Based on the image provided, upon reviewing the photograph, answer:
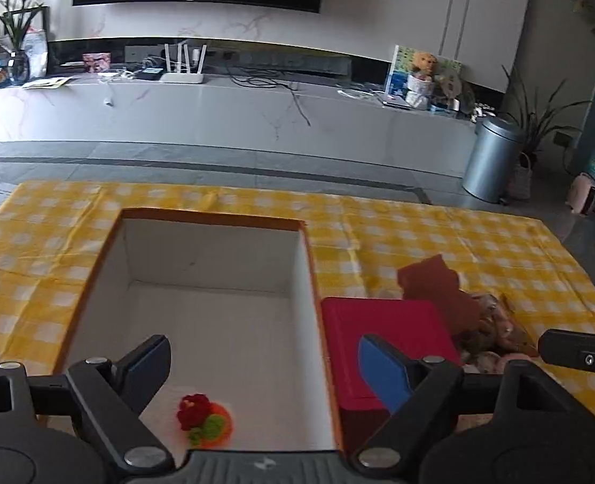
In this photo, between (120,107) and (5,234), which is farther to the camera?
(120,107)

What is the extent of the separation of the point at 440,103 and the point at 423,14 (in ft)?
1.57

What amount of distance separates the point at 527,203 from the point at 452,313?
1915 mm

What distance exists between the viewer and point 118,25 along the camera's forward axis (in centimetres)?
164.7

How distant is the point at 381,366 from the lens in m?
0.12

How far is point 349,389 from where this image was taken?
28.2 cm

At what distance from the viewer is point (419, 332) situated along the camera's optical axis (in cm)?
33.9

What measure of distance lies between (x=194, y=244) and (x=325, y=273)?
0.20 meters

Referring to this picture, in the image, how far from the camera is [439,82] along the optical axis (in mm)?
1872

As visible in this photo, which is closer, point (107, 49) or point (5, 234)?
point (5, 234)

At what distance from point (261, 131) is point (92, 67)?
975 mm

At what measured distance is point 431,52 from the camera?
6.137 ft

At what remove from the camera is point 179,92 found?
165.8 cm

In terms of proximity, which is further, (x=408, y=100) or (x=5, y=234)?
(x=408, y=100)

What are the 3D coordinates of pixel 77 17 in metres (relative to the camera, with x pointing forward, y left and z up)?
(1.572, 1.096, 1.159)

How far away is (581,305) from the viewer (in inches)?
23.65

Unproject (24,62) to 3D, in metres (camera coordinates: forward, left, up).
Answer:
(1.522, 1.358, 0.922)
